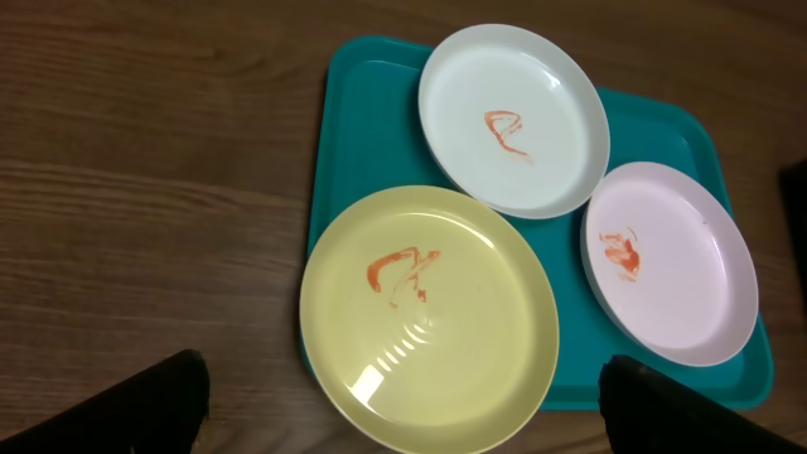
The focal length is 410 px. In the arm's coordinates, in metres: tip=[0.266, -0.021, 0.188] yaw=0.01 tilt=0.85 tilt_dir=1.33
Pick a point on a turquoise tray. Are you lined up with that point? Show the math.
Turquoise tray: pixel (373, 158)
Where the gripper would land if lowered vertically: (325, 377)
Offset right in the image: about 0.030 m
Offset up in the image: about 0.170 m
Image right, in the arm's axes = (cos(yaw), sin(yaw)) = (cos(0.01), sin(0.01)) = (1.000, 0.010)
Image up, in the arm's axes = (-sin(yaw), cos(yaw)) = (-0.010, 1.000)
Move = offset right * image right + offset up * image up = 0.030 * (1.000, 0.010) + 0.170 * (-0.010, 1.000) = (0.028, 0.170) m
Goal = tip + move = (0.266, -0.021) + (0.028, 0.170) = (0.294, 0.149) m
Length of the move = sqrt(0.028^2 + 0.170^2) = 0.172 m
Lined up (within 0.02 m)? 0.172 >= 0.02, so no
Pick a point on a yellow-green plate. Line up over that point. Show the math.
Yellow-green plate: pixel (430, 314)
Where the gripper would land if lowered vertically: (325, 377)
Offset right in the image: about 0.072 m
Offset up in the image: about 0.043 m
Image right, in the arm's axes = (cos(yaw), sin(yaw)) = (cos(0.01), sin(0.01)) = (1.000, 0.010)
Image up, in the arm's axes = (-sin(yaw), cos(yaw)) = (-0.010, 1.000)
Move = offset right * image right + offset up * image up = 0.072 * (1.000, 0.010) + 0.043 * (-0.010, 1.000) = (0.072, 0.044) m
Goal = tip + move = (0.266, -0.021) + (0.072, 0.044) = (0.338, 0.023) m
Length of the move = sqrt(0.072^2 + 0.044^2) = 0.084 m
Already lined up (within 0.02 m)? 0.084 >= 0.02, so no
